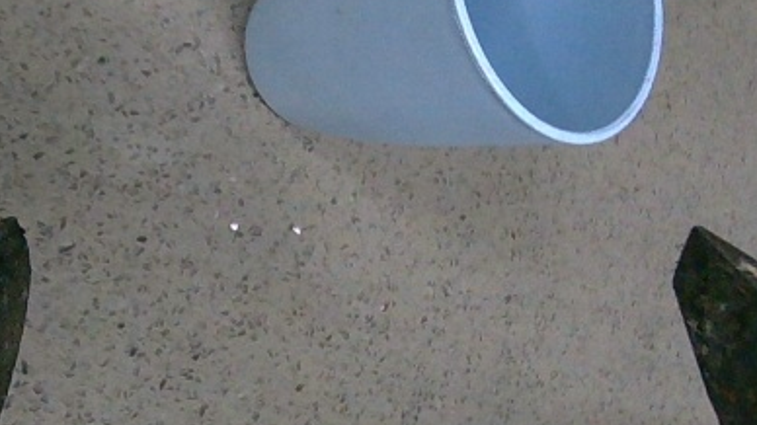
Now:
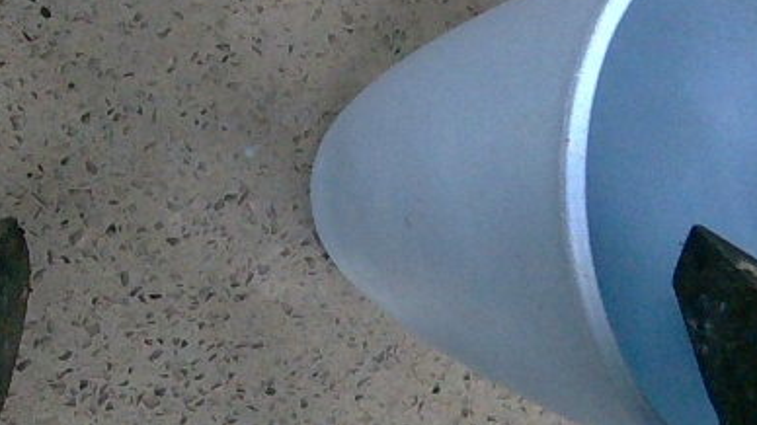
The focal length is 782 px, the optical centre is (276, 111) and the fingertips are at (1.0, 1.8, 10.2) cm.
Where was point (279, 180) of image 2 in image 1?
[221, 36]
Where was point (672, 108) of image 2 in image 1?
out of view
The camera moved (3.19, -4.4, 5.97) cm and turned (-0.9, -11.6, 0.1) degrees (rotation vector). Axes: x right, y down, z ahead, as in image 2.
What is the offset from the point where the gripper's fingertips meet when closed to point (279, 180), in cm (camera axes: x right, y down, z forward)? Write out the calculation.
In image 1: (221, 36)
Lens distortion: small
With the camera's turn undone = (221, 36) rotated by (0.9, 11.6, -0.1) degrees = (380, 23)
Parallax in y = 23 - 180 = -157 px
Pixels from centre = 23 - 111 = -88 px
Depth = (focal length * move down - pixels from centre * move ahead) / parallax = (782 * (-4.4) - (-88) * 5.97) / (-157) = (-3440.8 - (-525.36)) / (-157) = -2915.44 / (-157) = 18.6 cm
Right of the camera = (x - centre x) * depth / focal length = (279 - 276) * 18.6 / 782 = 0.1 cm
Down from the camera = (y - centre y) * depth / focal length = (180 - 111) * 18.6 / 782 = 1.6 cm
From the fingertips = (right, down, depth) - fingertips = (0.1, 1.6, 18.6) - (1.0, 1.8, 10.2) = (-0.9, -0.2, 8.4) cm
Between the fingers? no
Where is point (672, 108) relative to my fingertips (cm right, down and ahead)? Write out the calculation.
In image 1: out of view, so can't triangulate
Depth ~ 15.4 cm
Right of the camera = (x - centre x) * depth / focal length = (672 - 276) * 15.4 / 782 = 7.8 cm
Down from the camera = (y - centre y) * depth / focal length = (108 - 111) * 15.4 / 782 = -0.1 cm
From the fingertips = (right, down, depth) - fingertips = (7.8, -0.1, 15.4) - (1.0, 1.8, 10.2) = (6.8, -1.9, 5.2) cm
Between the fingers? no
